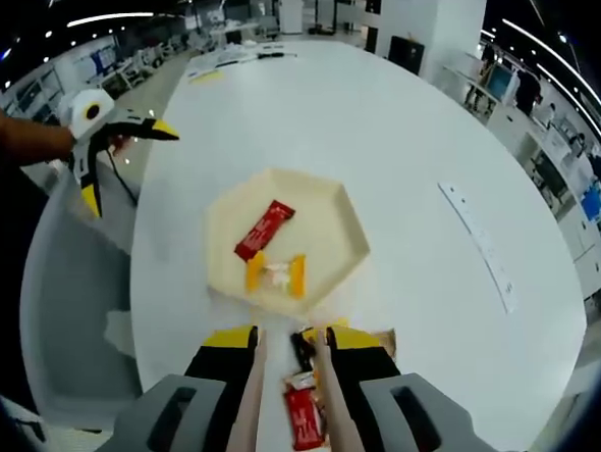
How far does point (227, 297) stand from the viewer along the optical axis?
0.826ft

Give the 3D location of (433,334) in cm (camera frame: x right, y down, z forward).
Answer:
(17.9, 14.2, 22.2)

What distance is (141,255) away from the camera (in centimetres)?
27.7

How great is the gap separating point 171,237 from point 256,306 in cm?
17.7

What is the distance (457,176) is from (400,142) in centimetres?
15.7

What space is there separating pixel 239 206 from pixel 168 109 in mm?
573

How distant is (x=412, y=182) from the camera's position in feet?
1.205

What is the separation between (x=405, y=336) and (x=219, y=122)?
0.576 m

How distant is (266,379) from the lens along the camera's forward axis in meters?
0.199

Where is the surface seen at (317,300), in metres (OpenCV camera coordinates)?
(0.019, 0.082, 0.230)

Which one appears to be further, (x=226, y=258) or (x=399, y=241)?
(x=399, y=241)

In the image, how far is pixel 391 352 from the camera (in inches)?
7.89

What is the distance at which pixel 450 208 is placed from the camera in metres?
0.337

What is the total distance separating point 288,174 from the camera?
32.3 cm

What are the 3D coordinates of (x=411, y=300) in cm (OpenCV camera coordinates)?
(14.9, 9.8, 25.0)

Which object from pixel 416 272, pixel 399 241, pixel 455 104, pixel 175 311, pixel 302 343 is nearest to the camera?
pixel 302 343

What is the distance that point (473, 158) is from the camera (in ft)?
1.445

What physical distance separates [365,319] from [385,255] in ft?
0.315

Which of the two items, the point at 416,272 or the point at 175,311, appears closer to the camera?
the point at 175,311

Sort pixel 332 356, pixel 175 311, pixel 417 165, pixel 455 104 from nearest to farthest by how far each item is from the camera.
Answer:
pixel 332 356 → pixel 175 311 → pixel 417 165 → pixel 455 104

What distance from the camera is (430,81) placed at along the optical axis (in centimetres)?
184.6

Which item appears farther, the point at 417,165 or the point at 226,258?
the point at 417,165

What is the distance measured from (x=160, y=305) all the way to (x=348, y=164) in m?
0.389
